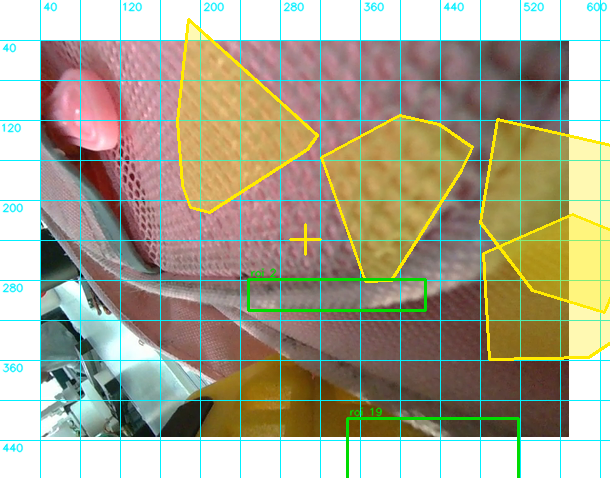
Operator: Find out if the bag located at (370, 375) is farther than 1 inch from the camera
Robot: Yes
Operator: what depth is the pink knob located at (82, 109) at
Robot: 2.9 inches
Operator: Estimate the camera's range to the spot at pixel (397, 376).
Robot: 2.5 inches
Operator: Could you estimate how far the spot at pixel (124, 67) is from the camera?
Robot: 2.7 inches
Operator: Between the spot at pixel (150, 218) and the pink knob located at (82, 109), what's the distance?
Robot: 1.1 inches
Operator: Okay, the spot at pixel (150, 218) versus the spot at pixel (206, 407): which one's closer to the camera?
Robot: The spot at pixel (206, 407)
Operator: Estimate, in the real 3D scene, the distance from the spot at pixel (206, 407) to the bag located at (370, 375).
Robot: 1.3 inches
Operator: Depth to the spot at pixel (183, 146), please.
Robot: 2.7 inches
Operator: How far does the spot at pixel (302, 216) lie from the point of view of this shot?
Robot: 2.4 inches
